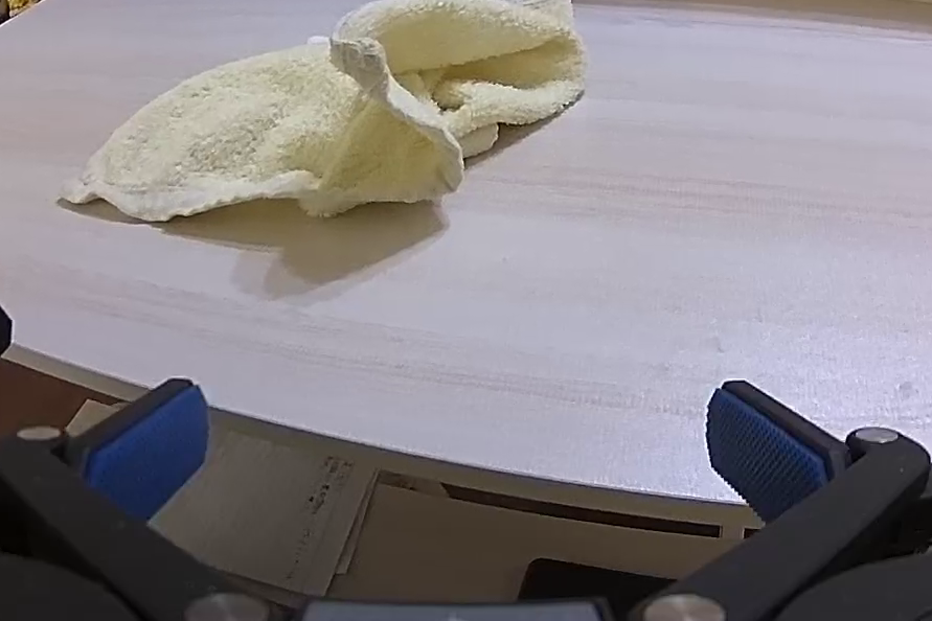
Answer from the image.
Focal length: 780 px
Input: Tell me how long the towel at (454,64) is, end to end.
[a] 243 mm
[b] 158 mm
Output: a
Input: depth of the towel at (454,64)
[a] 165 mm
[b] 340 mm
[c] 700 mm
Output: b
